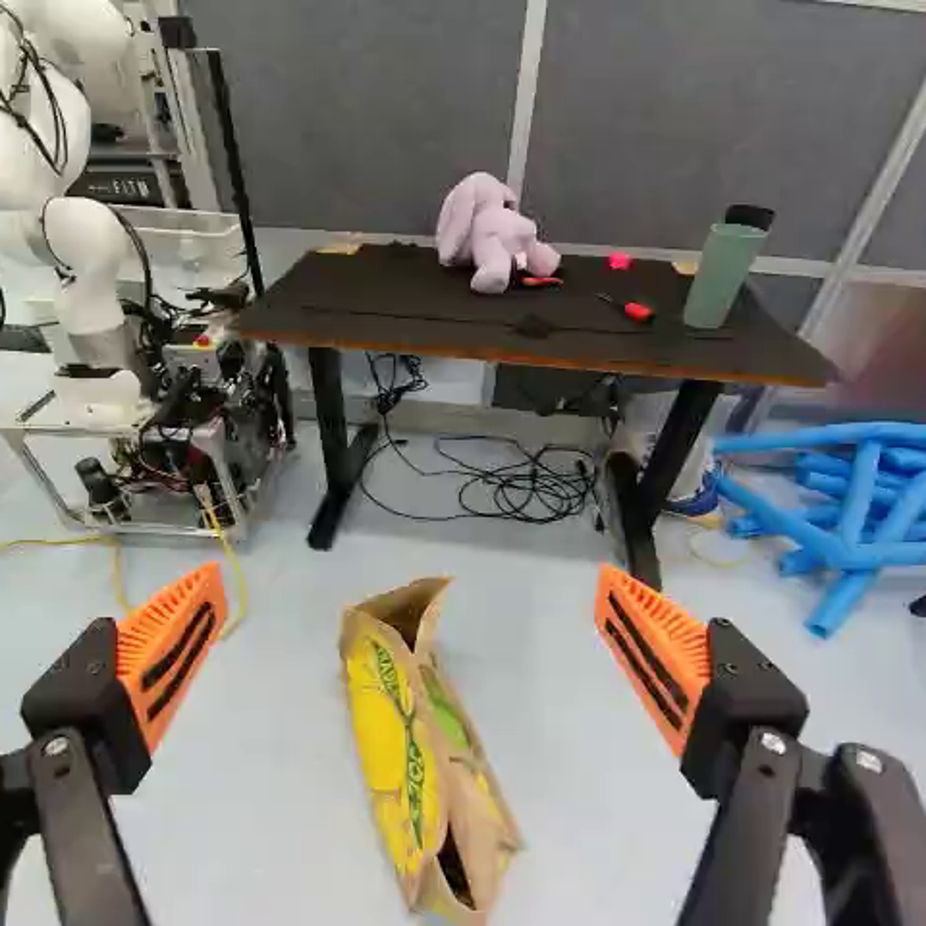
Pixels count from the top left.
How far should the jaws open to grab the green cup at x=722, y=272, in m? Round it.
0.09 meters
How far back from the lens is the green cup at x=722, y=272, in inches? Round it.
32 inches
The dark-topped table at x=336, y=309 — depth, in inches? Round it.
37 inches
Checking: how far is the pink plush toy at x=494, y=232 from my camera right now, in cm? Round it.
99 centimeters
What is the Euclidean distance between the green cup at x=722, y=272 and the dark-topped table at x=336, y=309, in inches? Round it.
28 inches
